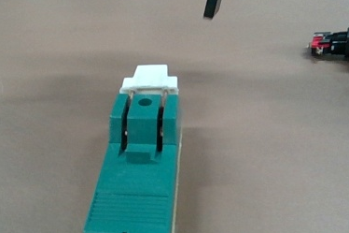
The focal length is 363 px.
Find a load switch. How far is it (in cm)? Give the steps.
Location: (134, 182)
Edge pixels: (102, 164), (178, 169)
Size in pixels = √((178 - 102)² + (169 - 164)²) = 76 px
True size ≈ 4.3 cm
Depth = focal length · true size / size in pixels = 363 · 4.3 / 76 = 20.5 cm
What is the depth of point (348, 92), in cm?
31.2
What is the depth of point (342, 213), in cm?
21.3
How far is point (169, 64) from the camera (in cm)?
36.6
